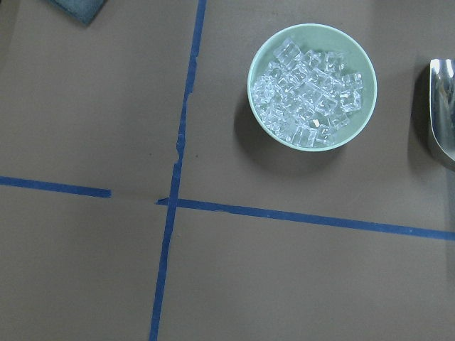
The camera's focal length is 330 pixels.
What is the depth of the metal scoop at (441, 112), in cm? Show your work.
Real size ≈ 12.6 cm
Edges: (441, 59), (441, 163)
Size in the image = 163 − 59 = 104 px
Depth = focal length × real size / size in the image = 330 × 12.6 / 104 = 40.0 cm
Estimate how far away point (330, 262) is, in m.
0.384
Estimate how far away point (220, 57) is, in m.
0.398
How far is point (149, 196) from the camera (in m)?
0.383
